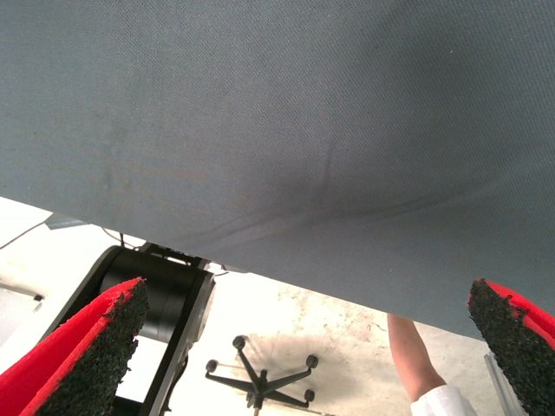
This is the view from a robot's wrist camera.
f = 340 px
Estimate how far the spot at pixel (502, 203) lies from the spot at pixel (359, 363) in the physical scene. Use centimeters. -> I'd say 180.2 cm.
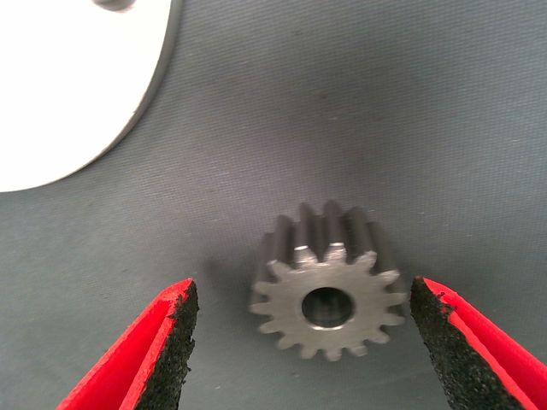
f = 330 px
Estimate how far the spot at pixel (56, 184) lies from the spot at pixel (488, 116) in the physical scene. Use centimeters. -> I'd say 13.2 cm.
